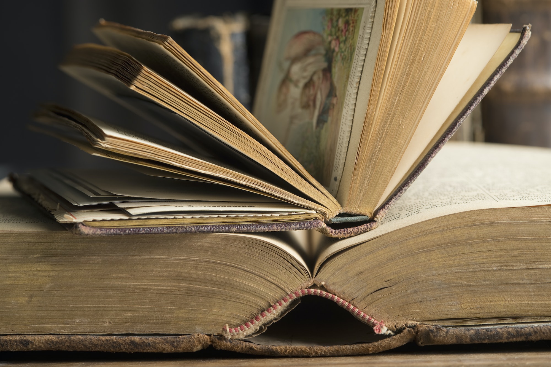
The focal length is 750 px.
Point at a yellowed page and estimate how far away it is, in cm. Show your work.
Pixel: (451, 91)
Edges: (377, 205), (492, 25)
Span in pixels = sqrt((492 - 377)**2 + (205 - 25)**2) = 214 px
Actual span ~ 9.2 cm
Depth = focal length * actual span / span in pixels = 750 * 9.2 / 214 = 32.2 cm
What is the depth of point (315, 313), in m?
0.346
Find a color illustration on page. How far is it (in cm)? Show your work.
Pixel: (310, 83)
Edges: (302, 164), (320, 8)
Span in pixels = sqrt((320 - 302)**2 + (164 - 8)**2) = 157 px
Actual span ~ 7.8 cm
Depth = focal length * actual span / span in pixels = 750 * 7.8 / 157 = 37.3 cm
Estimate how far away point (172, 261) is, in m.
0.307
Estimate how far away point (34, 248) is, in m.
0.307
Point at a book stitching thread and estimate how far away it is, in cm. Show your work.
Pixel: (285, 303)
Edges: (225, 325), (384, 322)
Span in pixels = sqrt((384 - 225)**2 + (325 - 322)**2) = 159 px
Actual span ~ 6.6 cm
Depth = focal length * actual span / span in pixels = 750 * 6.6 / 159 = 31.1 cm
